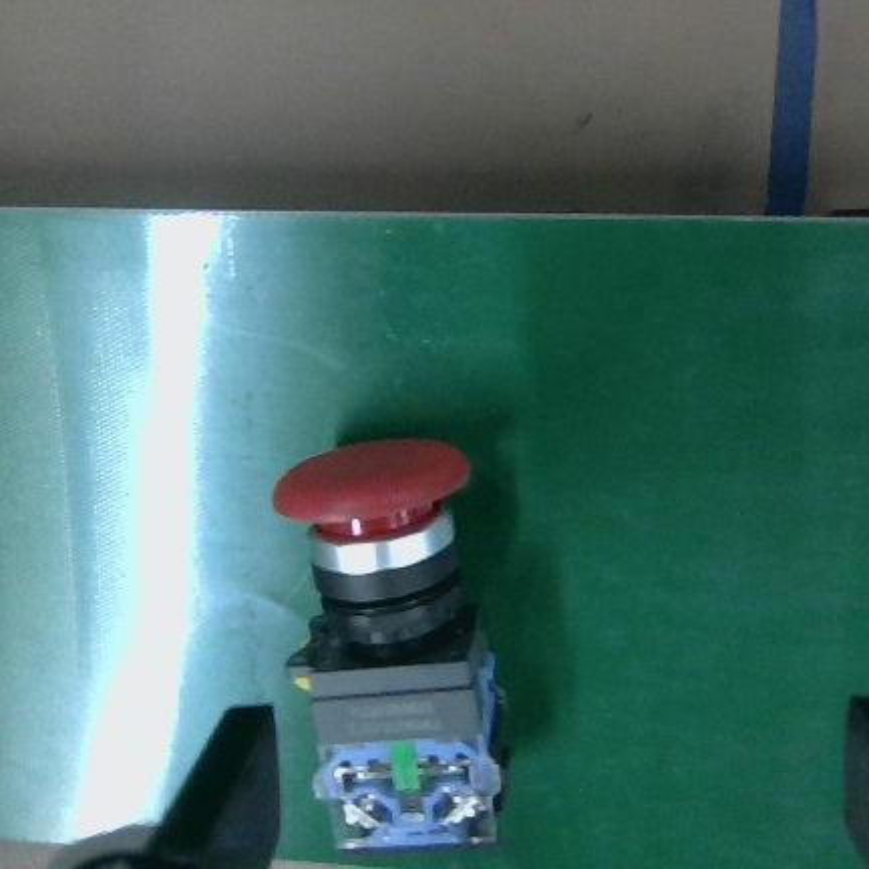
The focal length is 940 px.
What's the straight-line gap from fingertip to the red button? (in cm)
5.1
